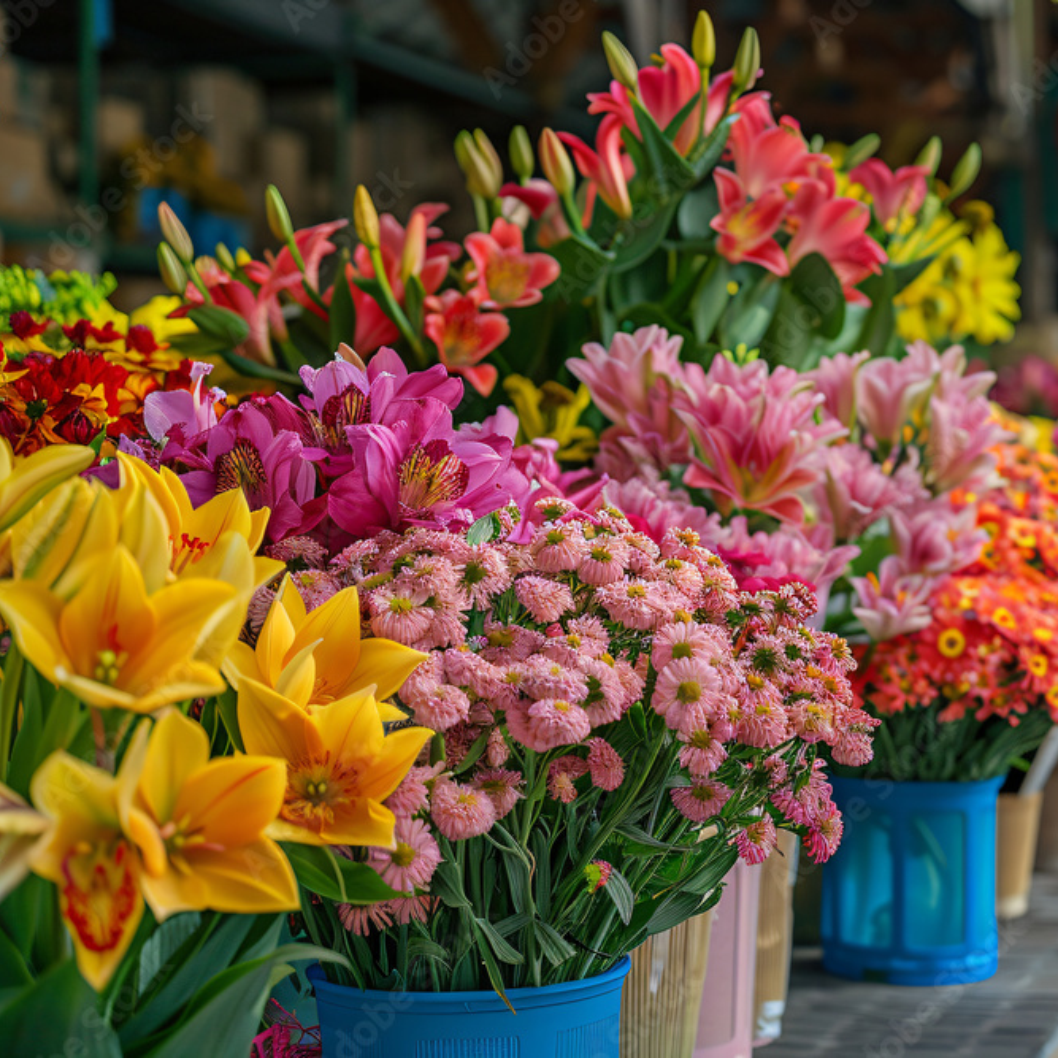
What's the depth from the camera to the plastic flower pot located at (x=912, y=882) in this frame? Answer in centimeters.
228.3 centimeters

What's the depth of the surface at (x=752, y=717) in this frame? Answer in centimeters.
183.0 centimeters

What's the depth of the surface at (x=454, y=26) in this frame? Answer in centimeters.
502.5 centimeters

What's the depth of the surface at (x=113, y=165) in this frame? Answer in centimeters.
419.4 centimeters

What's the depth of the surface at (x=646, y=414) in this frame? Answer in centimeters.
210.3 centimeters

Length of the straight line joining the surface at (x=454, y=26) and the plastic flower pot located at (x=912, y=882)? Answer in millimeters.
3205 millimeters

